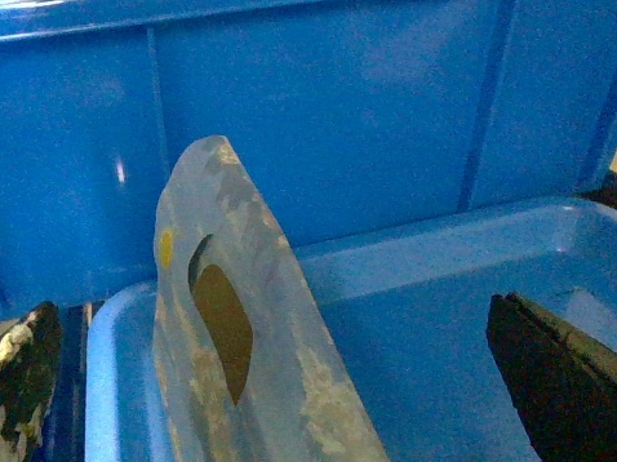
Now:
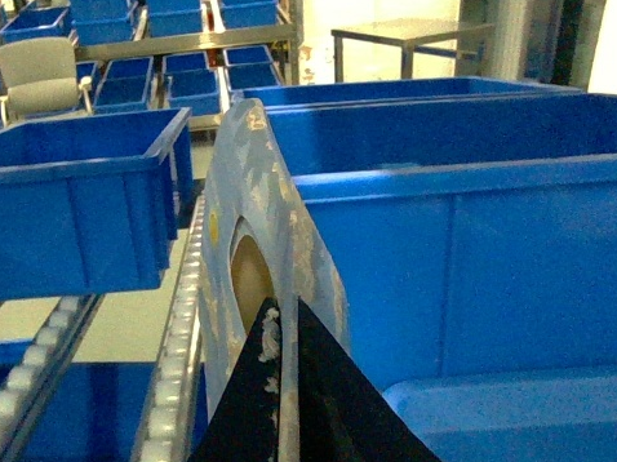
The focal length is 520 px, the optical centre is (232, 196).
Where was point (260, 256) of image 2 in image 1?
moved
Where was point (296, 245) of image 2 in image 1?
moved
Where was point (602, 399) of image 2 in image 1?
[365, 273]
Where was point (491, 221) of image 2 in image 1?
[210, 66]
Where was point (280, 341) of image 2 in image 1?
on the gripper
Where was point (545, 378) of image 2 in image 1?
[305, 258]
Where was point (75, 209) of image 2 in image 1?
out of view
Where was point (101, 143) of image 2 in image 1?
out of view
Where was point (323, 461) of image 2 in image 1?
on the gripper
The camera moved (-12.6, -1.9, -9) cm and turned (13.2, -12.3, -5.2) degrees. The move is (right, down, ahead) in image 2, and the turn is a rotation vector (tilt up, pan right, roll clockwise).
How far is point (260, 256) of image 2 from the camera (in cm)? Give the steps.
Match in image 1: it moved, so can't triangulate
Depth ≈ 12.6 cm
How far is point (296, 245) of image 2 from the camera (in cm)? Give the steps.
Match in image 1: it moved, so can't triangulate
Depth ≈ 10.5 cm
